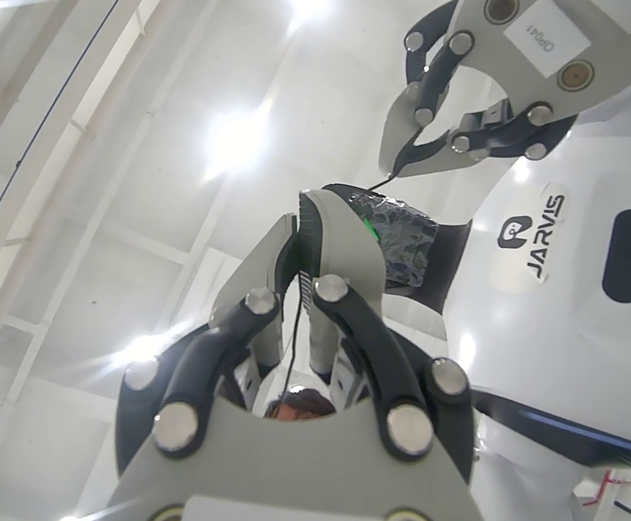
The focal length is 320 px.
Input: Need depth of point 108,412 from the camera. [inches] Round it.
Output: about 221 inches
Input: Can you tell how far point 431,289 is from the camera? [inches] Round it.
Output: about 18 inches
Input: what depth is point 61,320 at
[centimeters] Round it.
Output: about 546 centimeters
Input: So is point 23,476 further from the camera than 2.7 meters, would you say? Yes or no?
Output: yes
